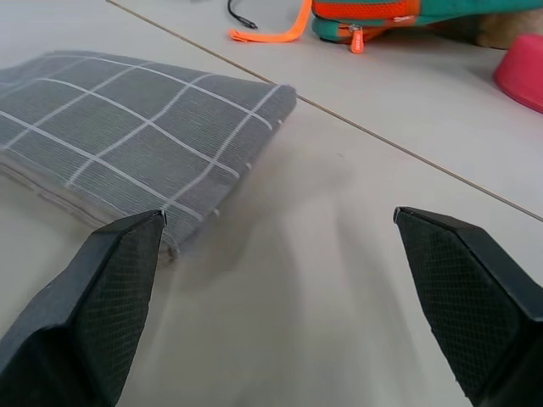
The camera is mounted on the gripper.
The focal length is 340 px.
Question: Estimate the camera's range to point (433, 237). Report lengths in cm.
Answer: I'd say 8.2 centimeters.

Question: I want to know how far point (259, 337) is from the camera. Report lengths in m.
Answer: Maybe 0.115 meters.

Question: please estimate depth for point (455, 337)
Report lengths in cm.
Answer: 7.2 centimeters.

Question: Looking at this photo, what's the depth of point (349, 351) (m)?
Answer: It's 0.113 meters away.

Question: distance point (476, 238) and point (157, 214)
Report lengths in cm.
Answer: Roughly 8.2 centimeters.

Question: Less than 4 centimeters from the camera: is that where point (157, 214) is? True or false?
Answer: false

